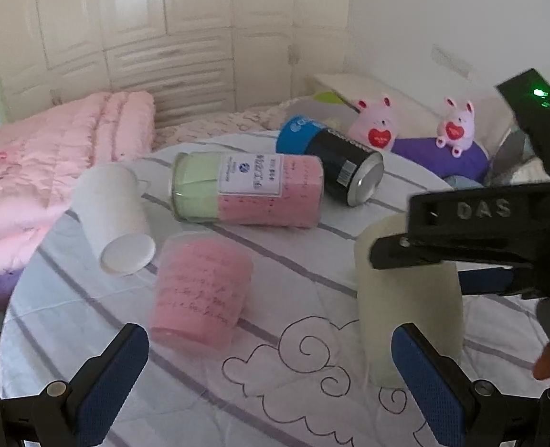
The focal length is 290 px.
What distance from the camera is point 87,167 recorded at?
70.6 cm

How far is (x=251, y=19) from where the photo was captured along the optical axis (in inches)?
58.72

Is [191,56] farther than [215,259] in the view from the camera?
Yes

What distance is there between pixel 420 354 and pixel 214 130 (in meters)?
1.385

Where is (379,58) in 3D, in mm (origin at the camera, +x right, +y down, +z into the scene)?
(622, -989, 1480)

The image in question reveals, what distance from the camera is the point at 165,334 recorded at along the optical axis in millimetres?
154

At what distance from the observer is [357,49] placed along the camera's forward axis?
5.395ft

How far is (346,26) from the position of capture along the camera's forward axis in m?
1.658

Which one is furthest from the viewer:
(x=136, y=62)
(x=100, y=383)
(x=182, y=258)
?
(x=136, y=62)

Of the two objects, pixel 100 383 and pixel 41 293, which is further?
pixel 41 293

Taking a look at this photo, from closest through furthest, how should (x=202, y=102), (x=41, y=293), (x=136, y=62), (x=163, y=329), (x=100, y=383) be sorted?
(x=100, y=383), (x=163, y=329), (x=41, y=293), (x=136, y=62), (x=202, y=102)

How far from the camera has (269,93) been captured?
186.9 centimetres

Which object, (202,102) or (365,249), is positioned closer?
(365,249)

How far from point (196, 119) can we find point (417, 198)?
193.6 centimetres

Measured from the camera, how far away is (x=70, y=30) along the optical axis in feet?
3.714

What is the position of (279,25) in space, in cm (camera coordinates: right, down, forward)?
(3.7, -125.9, 156.0)

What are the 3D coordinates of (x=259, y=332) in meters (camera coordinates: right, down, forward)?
(-0.011, 0.078, 0.201)

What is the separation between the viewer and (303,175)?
0.240 meters

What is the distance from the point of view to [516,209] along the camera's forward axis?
0.077 meters

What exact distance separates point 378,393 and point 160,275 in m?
0.165

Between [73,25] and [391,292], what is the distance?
78.07 inches

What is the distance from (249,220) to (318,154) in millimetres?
99

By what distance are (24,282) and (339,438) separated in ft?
1.031
